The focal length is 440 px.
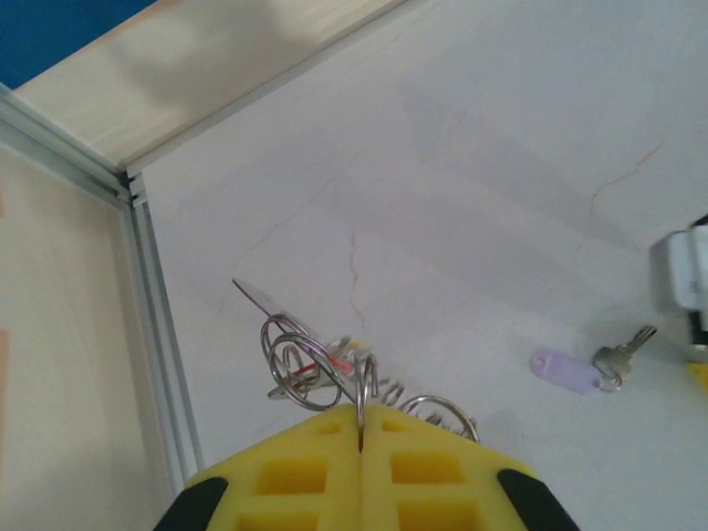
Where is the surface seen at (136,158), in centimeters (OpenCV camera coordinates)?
(-28.1, -13.7, 55.8)

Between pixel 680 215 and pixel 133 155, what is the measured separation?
0.59 metres

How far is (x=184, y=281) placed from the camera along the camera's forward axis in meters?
0.46

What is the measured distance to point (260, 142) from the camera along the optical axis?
1.608 feet

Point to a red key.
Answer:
(337, 362)

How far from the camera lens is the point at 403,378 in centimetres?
35.7

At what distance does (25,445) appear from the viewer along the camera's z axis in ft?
1.05

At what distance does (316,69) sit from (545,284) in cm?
34.8

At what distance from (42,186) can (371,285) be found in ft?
1.23

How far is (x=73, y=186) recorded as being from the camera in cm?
51.4

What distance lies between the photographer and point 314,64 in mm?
505

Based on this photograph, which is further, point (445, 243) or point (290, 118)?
point (290, 118)

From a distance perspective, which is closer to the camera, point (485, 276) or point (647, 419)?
point (647, 419)

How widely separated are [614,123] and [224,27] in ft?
1.31

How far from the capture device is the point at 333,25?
505 millimetres

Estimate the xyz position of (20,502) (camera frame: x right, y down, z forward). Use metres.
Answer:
(-0.232, 0.165, 0.300)

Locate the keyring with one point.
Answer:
(364, 386)

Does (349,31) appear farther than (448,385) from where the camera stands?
Yes

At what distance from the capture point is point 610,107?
0.38 metres
